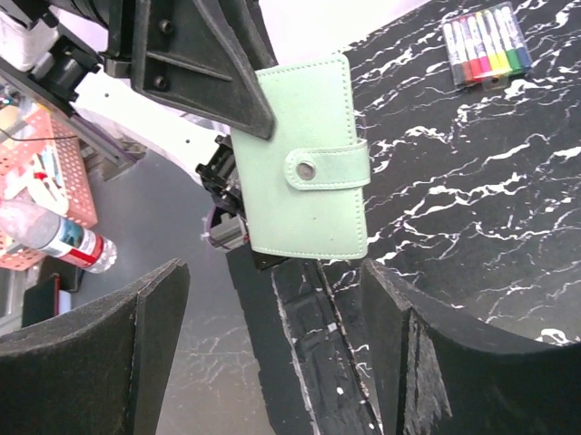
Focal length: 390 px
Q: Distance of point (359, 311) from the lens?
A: 49.2 centimeters
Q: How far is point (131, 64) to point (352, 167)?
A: 13.5 centimeters
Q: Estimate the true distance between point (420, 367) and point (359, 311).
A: 42.5 centimeters
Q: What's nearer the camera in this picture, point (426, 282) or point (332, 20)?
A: point (426, 282)
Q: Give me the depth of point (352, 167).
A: 19.3 centimeters
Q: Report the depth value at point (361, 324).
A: 48.2 centimeters
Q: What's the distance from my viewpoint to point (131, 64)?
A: 21.7 centimeters
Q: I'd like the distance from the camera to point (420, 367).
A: 8.0 centimeters
